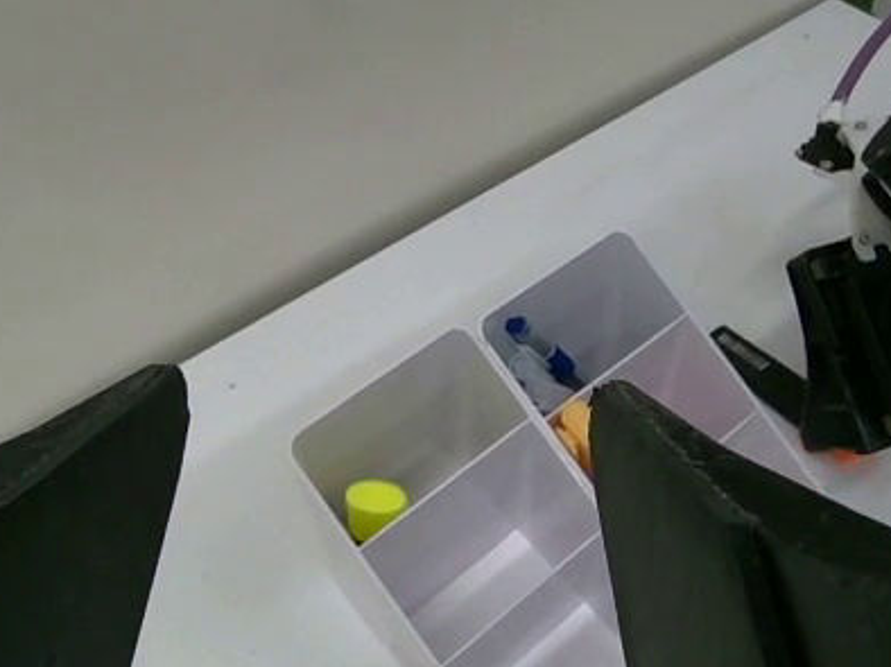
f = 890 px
Q: How much more forward travel do the fingers need to be level with the yellow highlighter? Use inches. Round it. Format: JSON
A: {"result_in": 3}
Q: is the yellow highlighter left of the jaws
Format: JSON
A: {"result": true}
